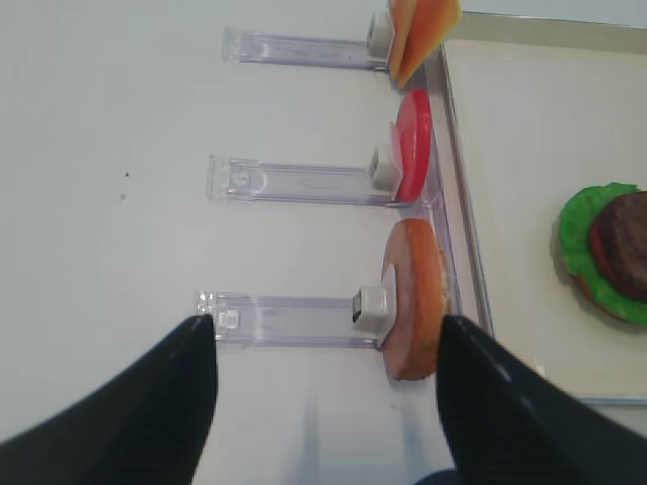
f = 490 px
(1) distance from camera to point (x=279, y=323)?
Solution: About 33.5 cm.
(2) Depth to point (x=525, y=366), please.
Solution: About 9.2 cm.
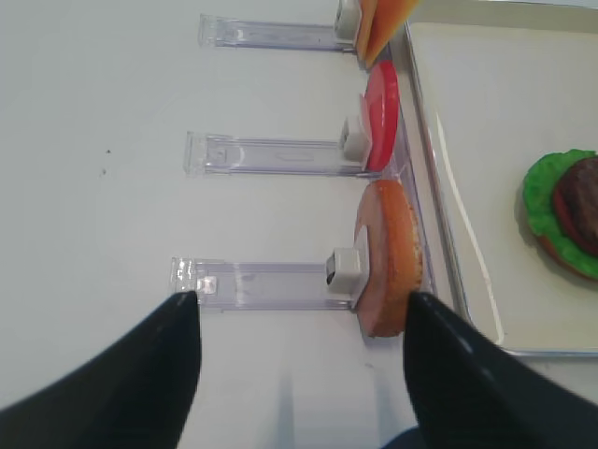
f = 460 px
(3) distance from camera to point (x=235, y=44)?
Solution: About 44.7 cm.
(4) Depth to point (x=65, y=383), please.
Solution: About 7.6 cm.
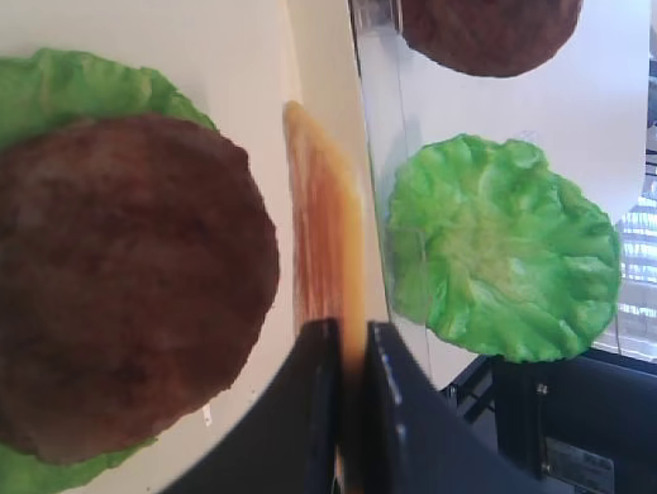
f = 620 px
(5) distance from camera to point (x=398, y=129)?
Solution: About 30.9 cm.
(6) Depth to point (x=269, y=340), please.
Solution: About 26.2 cm.
